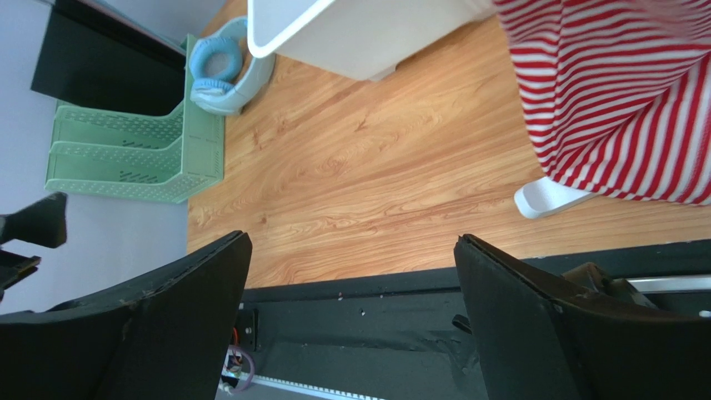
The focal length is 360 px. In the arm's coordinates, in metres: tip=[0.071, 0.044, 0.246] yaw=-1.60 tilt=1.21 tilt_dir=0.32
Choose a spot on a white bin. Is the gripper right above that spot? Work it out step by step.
White bin: pixel (351, 36)
Spot straight below the gripper: (533, 254)
Offset right in the image ≈ -0.116 m
Offset up in the image ≈ 0.218 m
Image right, in the arm's axes = (cos(yaw), sin(yaw)) = (cos(-1.60), sin(-1.60)) = (-0.029, -1.000)
Image up, in the arm's axes = (-sin(yaw), cos(yaw)) = (1.000, -0.029)
Move = offset right × image right + offset up × image up = -0.116 × (-0.029, -1.000) + 0.218 × (1.000, -0.029) = (0.221, 0.110) m
New position = tip + move = (0.071, 0.044) + (0.221, 0.110) = (0.292, 0.154) m
Distance to move = √(0.221² + 0.110²) = 0.247 m
Lined up (within 0.02 m)? 0.247 ≥ 0.02, so no
